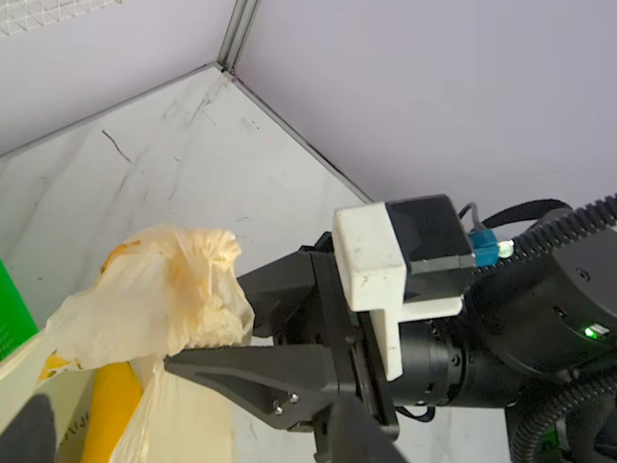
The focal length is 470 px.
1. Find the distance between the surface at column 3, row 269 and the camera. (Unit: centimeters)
I'd say 39cm.
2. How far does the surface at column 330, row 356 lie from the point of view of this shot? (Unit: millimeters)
Approximately 239mm.
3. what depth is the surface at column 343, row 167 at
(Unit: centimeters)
That's 87cm.
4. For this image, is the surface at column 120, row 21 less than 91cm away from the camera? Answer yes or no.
Yes.
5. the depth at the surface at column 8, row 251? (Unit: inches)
The surface at column 8, row 251 sits about 20in away.
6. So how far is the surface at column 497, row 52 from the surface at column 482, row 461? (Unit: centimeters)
My estimate is 46cm.
